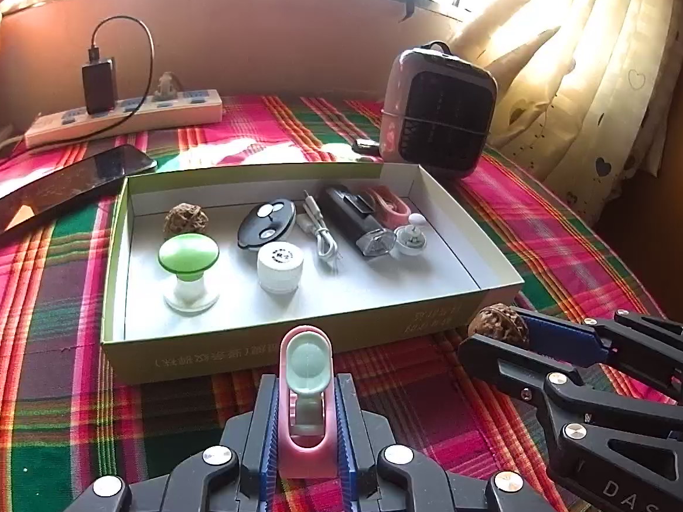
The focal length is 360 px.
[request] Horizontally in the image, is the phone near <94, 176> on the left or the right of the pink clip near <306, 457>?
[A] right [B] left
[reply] [B]
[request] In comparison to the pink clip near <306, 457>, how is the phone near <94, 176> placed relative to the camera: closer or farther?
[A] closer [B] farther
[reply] [B]
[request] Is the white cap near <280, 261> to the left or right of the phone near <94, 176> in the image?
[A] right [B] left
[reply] [A]
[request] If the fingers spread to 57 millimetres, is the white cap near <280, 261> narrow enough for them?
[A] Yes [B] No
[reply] [A]
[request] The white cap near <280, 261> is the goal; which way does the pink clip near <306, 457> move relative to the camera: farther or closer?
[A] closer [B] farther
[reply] [B]
